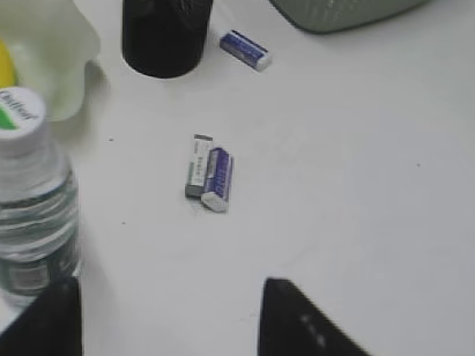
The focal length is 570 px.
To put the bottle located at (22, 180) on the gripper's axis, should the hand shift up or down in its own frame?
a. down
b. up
a
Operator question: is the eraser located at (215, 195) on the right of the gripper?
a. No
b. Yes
b
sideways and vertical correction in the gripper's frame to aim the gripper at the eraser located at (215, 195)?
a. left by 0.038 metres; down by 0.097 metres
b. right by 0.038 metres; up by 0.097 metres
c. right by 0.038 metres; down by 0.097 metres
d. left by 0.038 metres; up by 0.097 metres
c
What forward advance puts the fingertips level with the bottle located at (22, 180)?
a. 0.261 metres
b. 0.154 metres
b
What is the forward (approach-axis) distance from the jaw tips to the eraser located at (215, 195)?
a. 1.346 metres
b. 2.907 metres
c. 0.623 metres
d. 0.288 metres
d
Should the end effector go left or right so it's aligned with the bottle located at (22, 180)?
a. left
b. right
a
